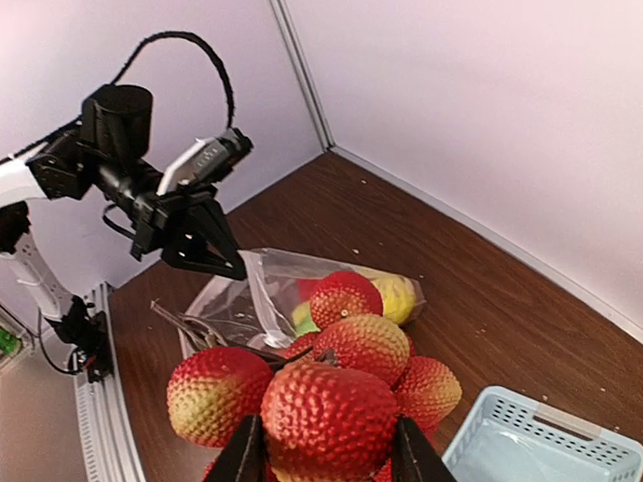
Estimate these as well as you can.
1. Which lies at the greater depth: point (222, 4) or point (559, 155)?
Point (222, 4).
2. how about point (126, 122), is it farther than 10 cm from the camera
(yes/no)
Yes.
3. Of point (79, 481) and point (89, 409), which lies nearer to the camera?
Point (79, 481).
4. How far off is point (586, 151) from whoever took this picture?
About 36 cm.
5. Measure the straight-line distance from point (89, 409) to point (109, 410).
About 6 cm.
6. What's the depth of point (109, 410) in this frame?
About 56 cm.
